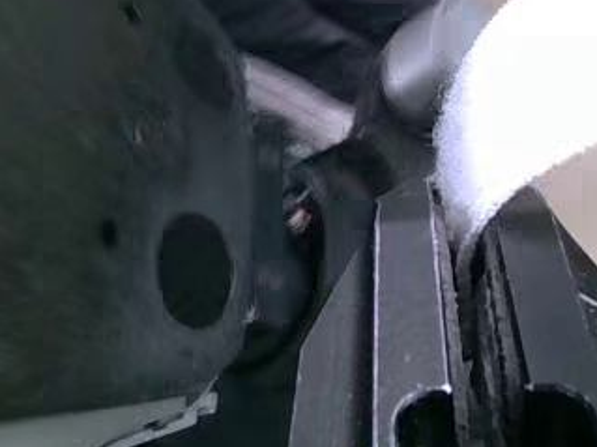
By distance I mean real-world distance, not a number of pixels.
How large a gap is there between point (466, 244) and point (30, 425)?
107 millimetres

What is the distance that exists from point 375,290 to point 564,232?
0.02 meters

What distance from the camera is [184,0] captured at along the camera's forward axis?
0.20 meters

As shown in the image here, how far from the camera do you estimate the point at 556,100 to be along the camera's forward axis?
0.07m

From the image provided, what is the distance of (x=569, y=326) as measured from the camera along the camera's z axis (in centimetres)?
6.5

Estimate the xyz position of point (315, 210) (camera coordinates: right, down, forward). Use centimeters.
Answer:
(0.7, -0.5, 27.5)

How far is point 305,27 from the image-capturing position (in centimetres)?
73.7

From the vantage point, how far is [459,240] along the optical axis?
3.12 inches

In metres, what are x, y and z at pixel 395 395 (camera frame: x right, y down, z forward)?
(0.008, 0.014, 0.063)

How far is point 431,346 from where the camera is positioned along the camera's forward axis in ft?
0.22

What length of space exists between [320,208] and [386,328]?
0.21 m

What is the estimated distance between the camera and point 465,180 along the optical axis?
78mm

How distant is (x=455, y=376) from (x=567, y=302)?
0.53 inches

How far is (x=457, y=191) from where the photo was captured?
0.08m

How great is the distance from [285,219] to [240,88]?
0.184 ft

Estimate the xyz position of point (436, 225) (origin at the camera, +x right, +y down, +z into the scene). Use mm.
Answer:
(15, 0, 79)

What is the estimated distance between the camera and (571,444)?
0.06m
